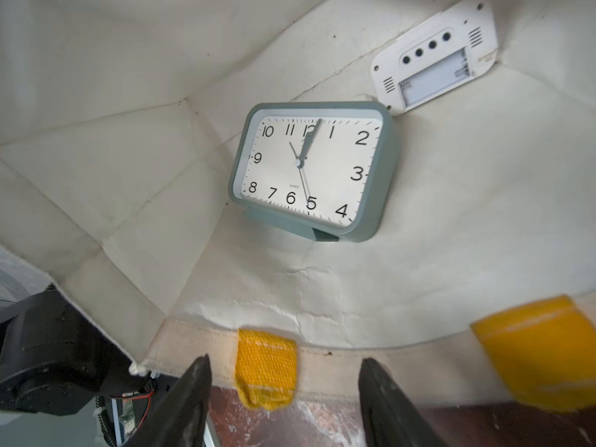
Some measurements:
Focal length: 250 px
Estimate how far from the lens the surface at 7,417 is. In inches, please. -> 7.5 inches
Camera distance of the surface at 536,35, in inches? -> 5.8 inches
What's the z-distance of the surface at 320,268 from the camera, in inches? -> 7.3 inches
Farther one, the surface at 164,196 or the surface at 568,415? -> the surface at 164,196
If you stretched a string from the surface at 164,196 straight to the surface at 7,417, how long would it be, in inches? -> 8.5 inches
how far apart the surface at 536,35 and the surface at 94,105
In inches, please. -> 10.4 inches
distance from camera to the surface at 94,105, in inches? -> 6.0 inches
